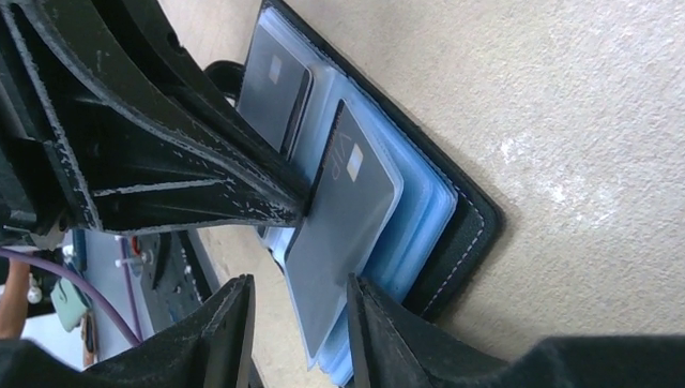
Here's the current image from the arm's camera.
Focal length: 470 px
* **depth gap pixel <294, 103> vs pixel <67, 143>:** 1.8 in
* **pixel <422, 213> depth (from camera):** 5.4 in
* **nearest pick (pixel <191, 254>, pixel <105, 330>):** pixel <191, 254>
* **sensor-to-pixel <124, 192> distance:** 6.5 in
